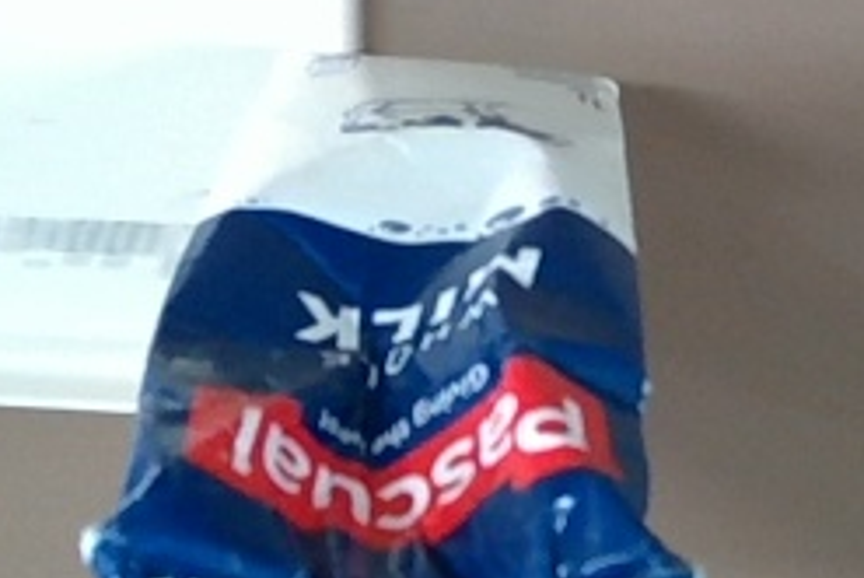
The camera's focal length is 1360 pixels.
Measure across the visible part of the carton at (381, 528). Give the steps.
Actual size ≈ 5.2 cm
Edge pixels: (99, 528), (648, 528)
Size in pixels = 648 − 99 = 549 px
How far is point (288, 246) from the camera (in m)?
0.172
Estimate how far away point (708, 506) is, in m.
0.387
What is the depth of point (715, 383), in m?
0.377
